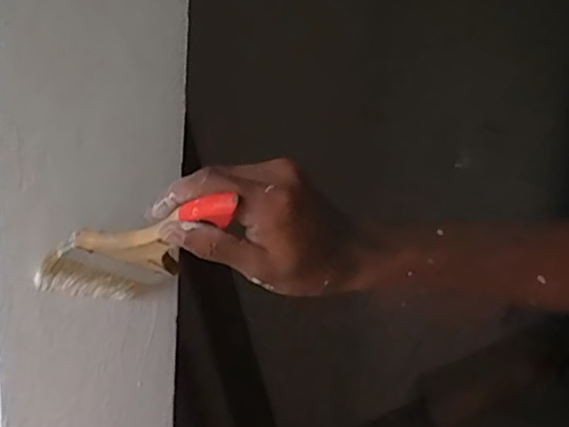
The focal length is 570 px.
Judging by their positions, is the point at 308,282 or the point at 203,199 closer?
the point at 203,199

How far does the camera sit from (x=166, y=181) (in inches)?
17.96

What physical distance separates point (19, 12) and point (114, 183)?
0.433ft

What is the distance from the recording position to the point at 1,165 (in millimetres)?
384

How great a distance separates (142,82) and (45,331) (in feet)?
0.668

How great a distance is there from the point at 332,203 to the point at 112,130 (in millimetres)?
181

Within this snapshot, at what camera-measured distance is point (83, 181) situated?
417mm

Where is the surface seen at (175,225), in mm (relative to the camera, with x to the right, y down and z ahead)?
(-59, 7, 305)

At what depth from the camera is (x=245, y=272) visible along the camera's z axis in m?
0.321

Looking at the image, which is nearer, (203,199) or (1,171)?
(203,199)

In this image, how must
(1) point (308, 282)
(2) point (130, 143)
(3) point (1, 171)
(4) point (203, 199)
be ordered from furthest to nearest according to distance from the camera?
(2) point (130, 143) > (3) point (1, 171) > (1) point (308, 282) > (4) point (203, 199)

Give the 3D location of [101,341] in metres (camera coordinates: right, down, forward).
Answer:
(-0.149, 0.104, 0.460)

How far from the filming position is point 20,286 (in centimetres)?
40.9

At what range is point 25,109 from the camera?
386 millimetres

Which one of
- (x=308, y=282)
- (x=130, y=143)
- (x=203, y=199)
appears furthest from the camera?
(x=130, y=143)

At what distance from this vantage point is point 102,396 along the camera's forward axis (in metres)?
0.472

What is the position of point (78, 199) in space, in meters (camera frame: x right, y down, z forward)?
(-0.152, -0.010, 0.417)

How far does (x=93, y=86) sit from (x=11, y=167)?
0.081 metres

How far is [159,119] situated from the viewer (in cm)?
44.5

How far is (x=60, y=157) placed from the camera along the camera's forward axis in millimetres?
405

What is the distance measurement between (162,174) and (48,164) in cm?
8.7

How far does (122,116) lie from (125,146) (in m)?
0.022

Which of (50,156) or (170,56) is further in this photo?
(170,56)
